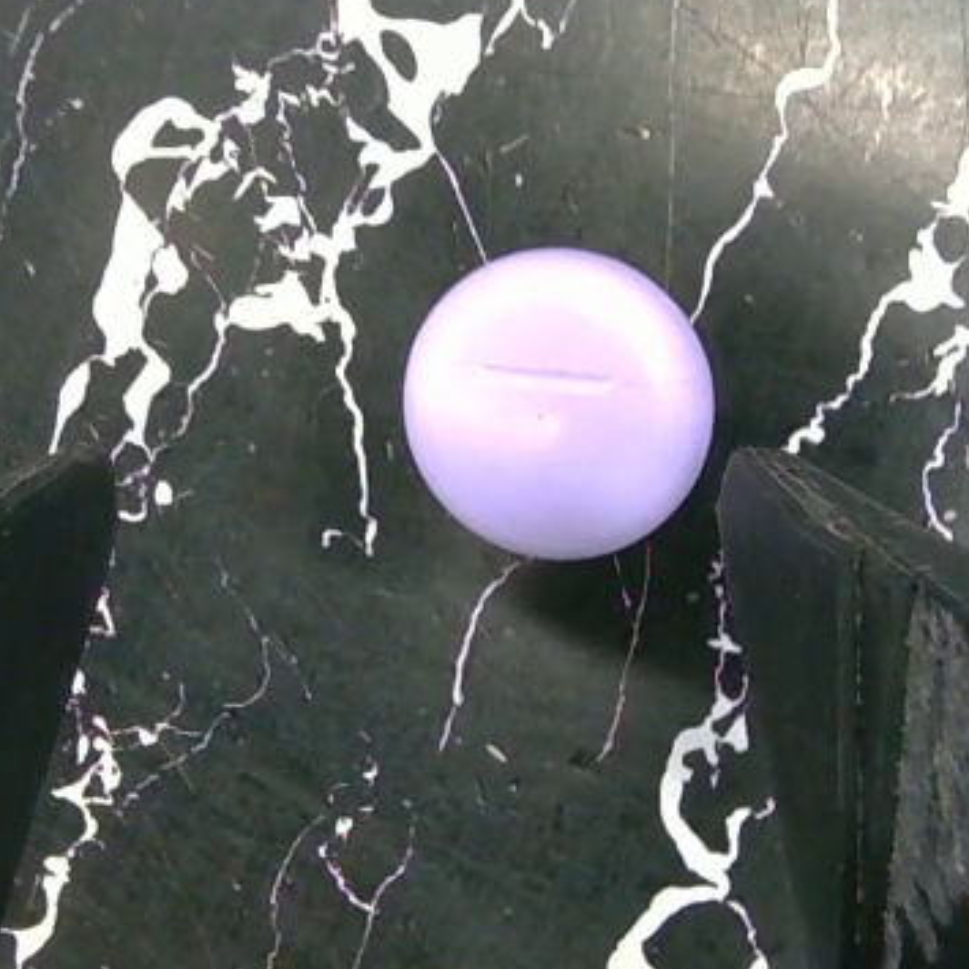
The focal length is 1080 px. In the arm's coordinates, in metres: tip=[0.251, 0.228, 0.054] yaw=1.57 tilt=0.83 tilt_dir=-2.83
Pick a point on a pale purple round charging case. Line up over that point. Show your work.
Pale purple round charging case: pixel (560, 388)
Where the gripper would land: (454, 444)
Offset right in the image ≈ 0.016 m
Offset up in the image ≈ 0.009 m
Image right, in the arm's axes = (cos(yaw), sin(yaw)) = (cos(1.57), sin(1.57)) = (0.001, 1.000)
Image up, in the arm's axes = (-sin(yaw), cos(yaw)) = (-1.000, 0.001)
Move = offset right × image right + offset up × image up = 0.016 × (0.001, 1.000) + 0.009 × (-1.000, 0.001) = (-0.009, 0.016) m
Target = tip + move = (0.251, 0.228) + (-0.009, 0.016) = (0.242, 0.244) m
Length of the move = √((-0.009)² + 0.016²) = 0.018 m
Already lined up (within 0.02 m)? 0.018 < 0.02, so yes
